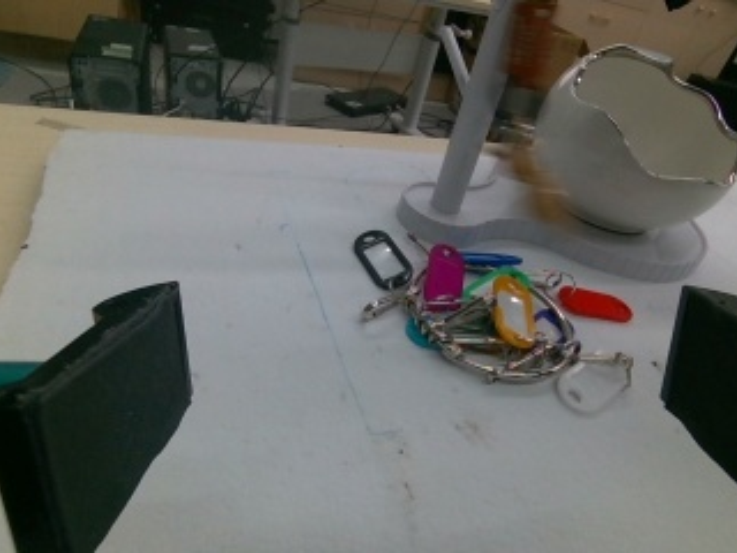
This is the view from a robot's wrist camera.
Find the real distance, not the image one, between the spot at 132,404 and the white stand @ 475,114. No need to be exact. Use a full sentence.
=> The distance from the spot at 132,404 to the white stand @ 475,114 is 10 in.
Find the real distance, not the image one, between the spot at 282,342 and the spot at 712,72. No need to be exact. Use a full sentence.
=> The distance from the spot at 282,342 to the spot at 712,72 is 148 in.
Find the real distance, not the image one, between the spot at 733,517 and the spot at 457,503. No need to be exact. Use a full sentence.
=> The distance from the spot at 733,517 to the spot at 457,503 is 5 in.
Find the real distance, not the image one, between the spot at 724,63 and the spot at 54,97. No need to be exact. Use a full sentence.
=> The distance from the spot at 724,63 to the spot at 54,97 is 141 in.
